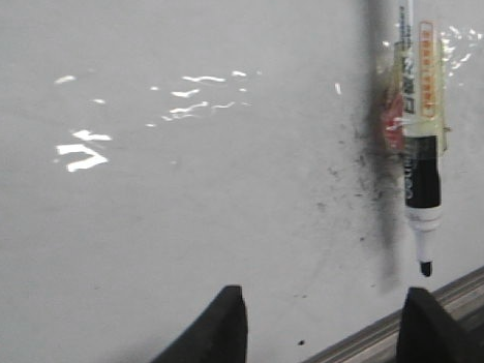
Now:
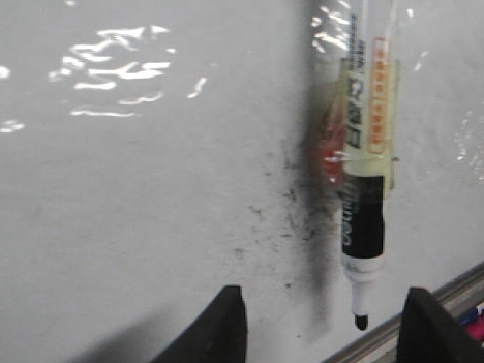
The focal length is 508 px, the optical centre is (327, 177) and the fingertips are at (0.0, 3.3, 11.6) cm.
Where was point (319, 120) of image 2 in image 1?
[380, 97]
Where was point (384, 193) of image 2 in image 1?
[437, 151]
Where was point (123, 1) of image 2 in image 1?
[230, 10]
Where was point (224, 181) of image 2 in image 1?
[308, 146]
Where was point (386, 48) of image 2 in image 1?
[429, 29]
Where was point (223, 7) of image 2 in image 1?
[302, 11]
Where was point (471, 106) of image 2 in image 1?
out of view
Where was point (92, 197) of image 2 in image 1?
[214, 153]
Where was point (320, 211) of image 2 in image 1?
[386, 176]
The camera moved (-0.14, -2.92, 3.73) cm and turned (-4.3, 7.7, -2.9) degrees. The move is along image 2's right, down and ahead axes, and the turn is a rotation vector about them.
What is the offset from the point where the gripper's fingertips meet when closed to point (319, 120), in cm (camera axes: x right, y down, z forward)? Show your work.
Match in image 1: (380, 97)
Lens distortion: small
Corrected for the turn = (380, 97) rotated by (4.3, -7.7, 2.9) degrees = (317, 59)
Disparity in y = 59 − 120 = -61 px
Pixels from centre = 59 − 177 = -118 px
Depth = (focal length × move down − pixels from centre × move ahead) / disparity = (508 × (-2.92) − (-118) × 3.73) / (-61) = (-1483.36 − (-440.14)) / (-61) = -1043.22 / (-61) = 17.1 cm
Right of the camera = (x − centre x) × depth / focal length = (319 − 327) × 17.1 / 508 = -0.3 cm
Down from the camera = (y − centre y) × depth / focal length = (120 − 177) × 17.1 / 508 = -1.9 cm
From the fingertips = (right, down, depth) − fingertips = (-0.3, -1.9, 17.1) − (0.0, 3.3, 11.6) = (-0.3, -5.2, 5.5) cm
Would closing now pinch that exact spot? no
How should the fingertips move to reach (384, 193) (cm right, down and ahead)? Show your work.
Match in image 1: (437, 151)
Lens distortion: small
Corrected for the turn = (437, 151) rotated by (4.3, -7.7, 2.9) degrees = (370, 117)
Disparity in y = 117 − 193 = -76 px
Pixels from centre = 117 − 177 = -60 px
Depth = (focal length × move down − pixels from centre × move ahead) / disparity = (508 × (-2.92) − (-60) × 3.73) / (-76) = (-1483.36 − (-223.8)) / (-76) = -1259.56 / (-76) = 16.6 cm
Right of the camera = (x − centre x) × depth / focal length = (384 − 327) × 16.6 / 508 = 1.9 cm
Down from the camera = (y − centre y) × depth / focal length = (193 − 177) × 16.6 / 508 = 0.5 cm
From the fingertips = (right, down, depth) − fingertips = (1.9, 0.5, 16.6) − (0.0, 3.3, 11.6) = (1.9, -2.8, 5.0) cm
Would closing now pinch that exact spot? no
